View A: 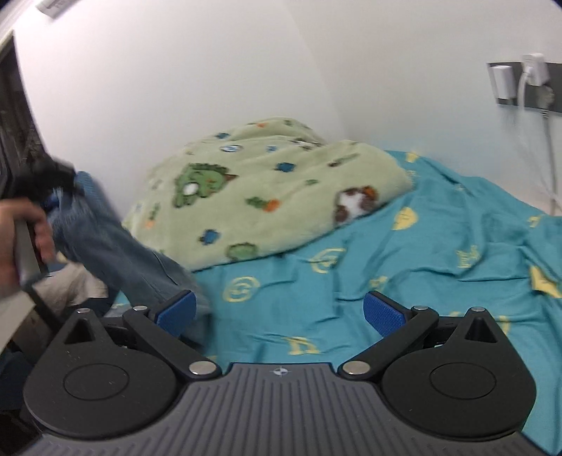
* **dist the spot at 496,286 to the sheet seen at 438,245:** 12.1 cm
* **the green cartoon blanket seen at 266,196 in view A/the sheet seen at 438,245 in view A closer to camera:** the sheet
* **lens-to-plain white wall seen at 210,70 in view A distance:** 101.4 cm
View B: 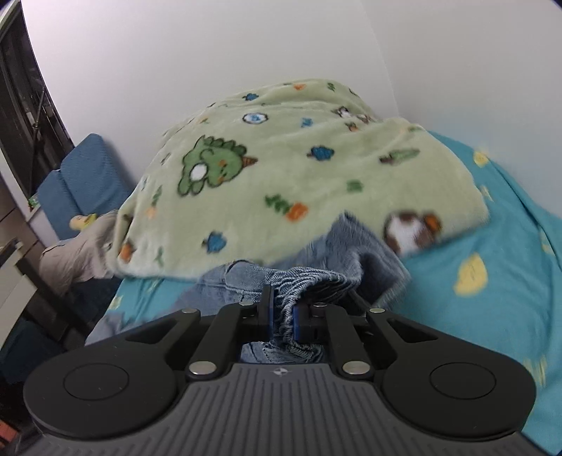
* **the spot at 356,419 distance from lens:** 4.0 cm
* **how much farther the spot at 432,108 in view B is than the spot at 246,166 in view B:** 12.0 cm
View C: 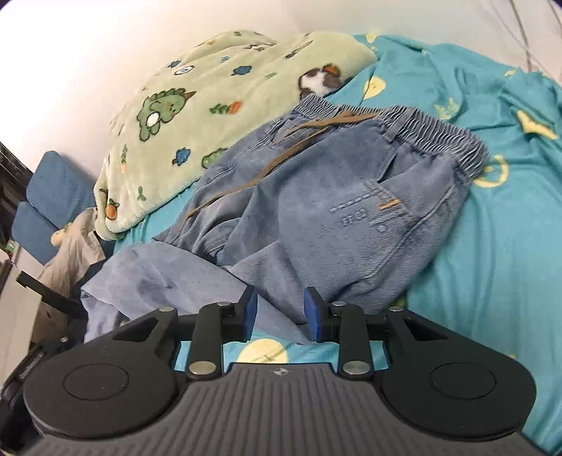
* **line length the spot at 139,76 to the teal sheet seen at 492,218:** 127.3 cm
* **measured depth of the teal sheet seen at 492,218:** 17.5 cm
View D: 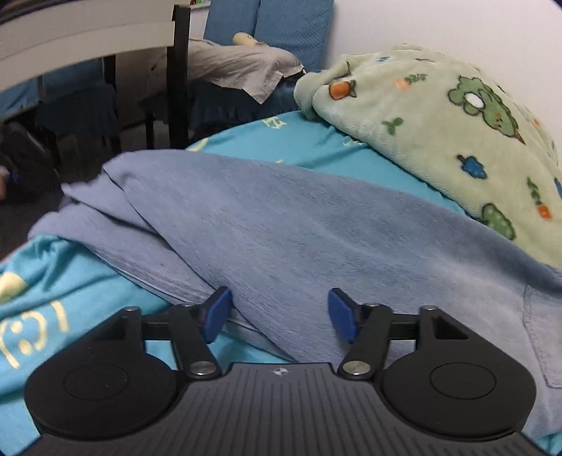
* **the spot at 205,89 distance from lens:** 79.1 cm
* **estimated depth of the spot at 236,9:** 89.8 cm
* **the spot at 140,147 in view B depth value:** 102.4 cm
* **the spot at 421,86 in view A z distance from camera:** 52.5 cm
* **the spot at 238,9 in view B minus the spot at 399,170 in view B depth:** 31.5 cm
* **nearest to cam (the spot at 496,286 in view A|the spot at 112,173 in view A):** the spot at 496,286 in view A
